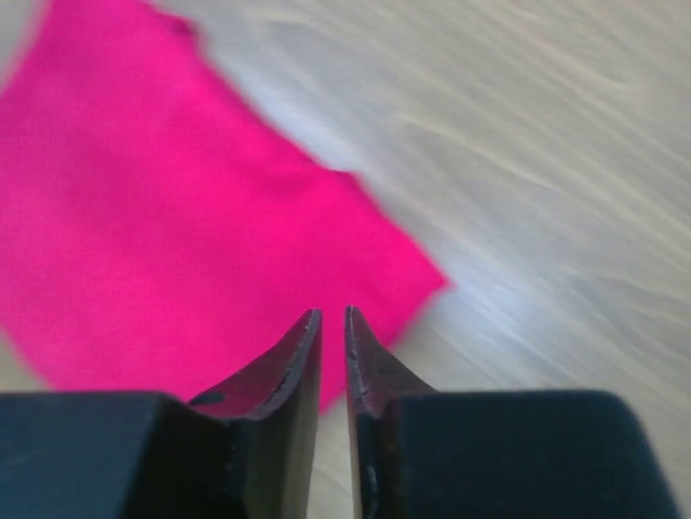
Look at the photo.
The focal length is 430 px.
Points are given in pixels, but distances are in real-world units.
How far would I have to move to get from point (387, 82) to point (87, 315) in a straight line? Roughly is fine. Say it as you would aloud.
twenty-three centimetres
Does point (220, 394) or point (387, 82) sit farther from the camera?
point (387, 82)
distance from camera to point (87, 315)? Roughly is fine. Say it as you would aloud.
twenty-six centimetres
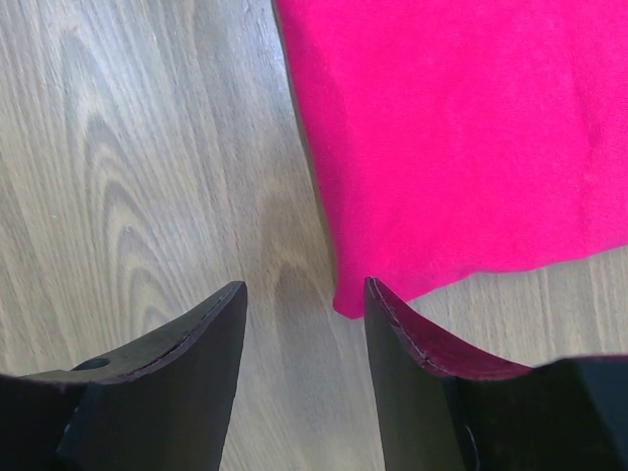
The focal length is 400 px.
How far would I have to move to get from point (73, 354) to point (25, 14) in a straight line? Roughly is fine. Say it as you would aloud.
fifteen centimetres
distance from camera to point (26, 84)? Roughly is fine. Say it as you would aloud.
seventeen centimetres
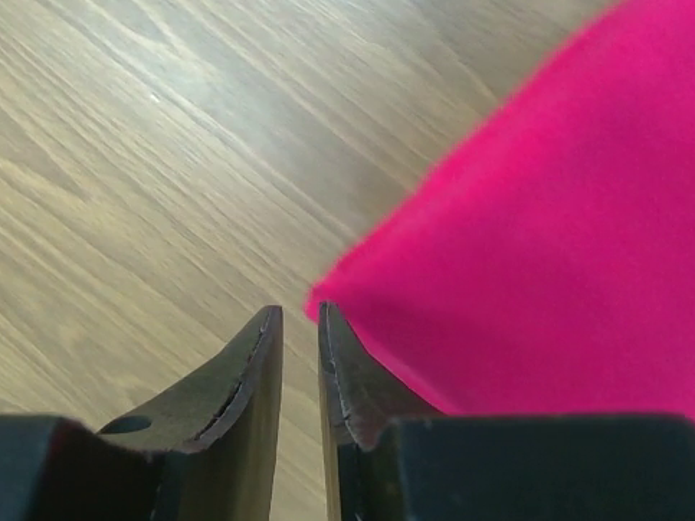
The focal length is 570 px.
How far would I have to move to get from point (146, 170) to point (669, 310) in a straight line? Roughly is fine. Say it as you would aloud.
eighteen centimetres
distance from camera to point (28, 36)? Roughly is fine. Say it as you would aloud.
twenty centimetres
